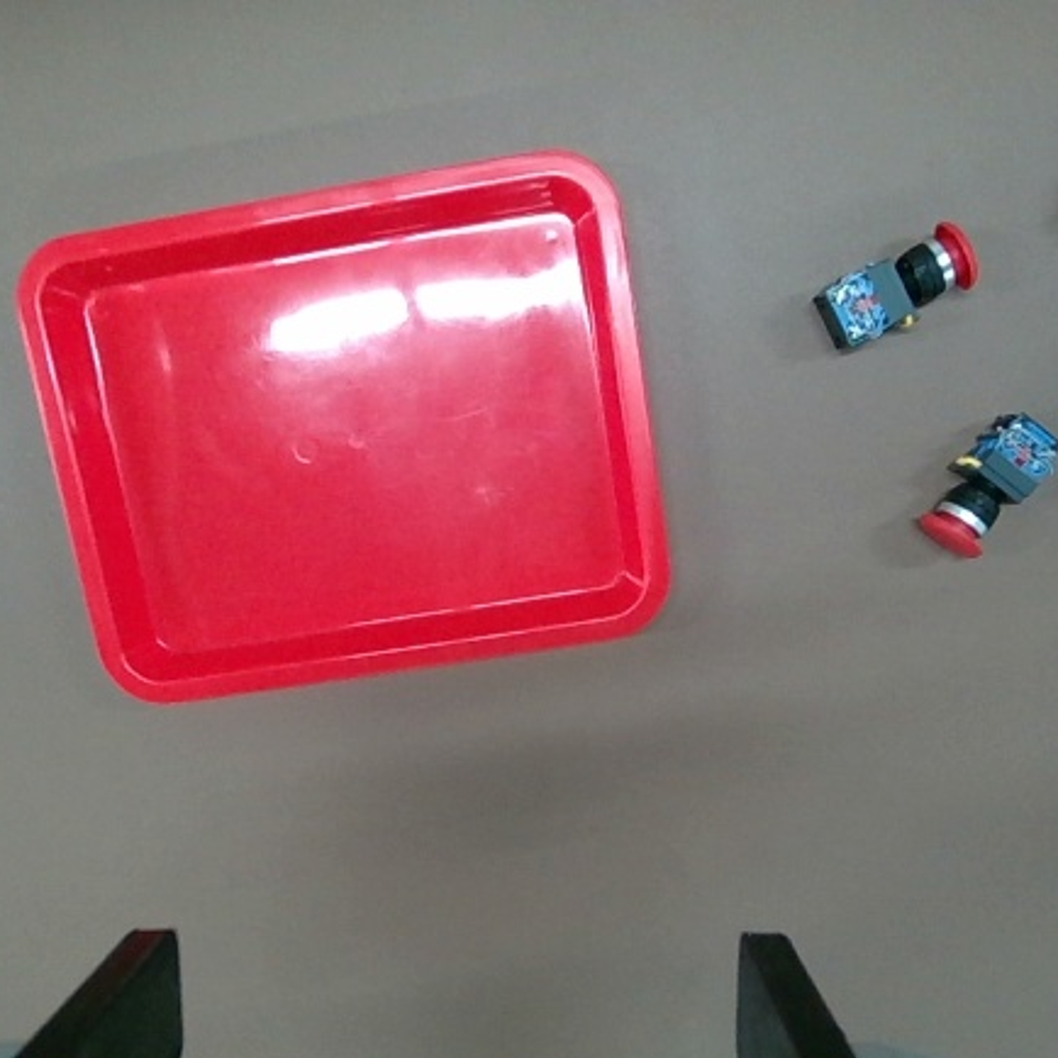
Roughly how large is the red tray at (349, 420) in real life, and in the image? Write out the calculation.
True size ≈ 33.1 cm
Edges: (56, 475), (642, 385)
Apparent size = √((642 − 56)² + (475 − 385)²) = 593 px
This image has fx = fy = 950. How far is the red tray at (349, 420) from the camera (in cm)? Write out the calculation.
Depth = focal length × true size / apparent size = 950 × 33.1 / 593 = 53.0 cm
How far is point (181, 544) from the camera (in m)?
0.56
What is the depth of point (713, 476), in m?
0.55
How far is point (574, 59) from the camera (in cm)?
50.7
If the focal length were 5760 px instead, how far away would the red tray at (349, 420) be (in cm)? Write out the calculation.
Depth = focal length × true size / apparent size = 5760 × 33.1 / 593 = 321.5 cm
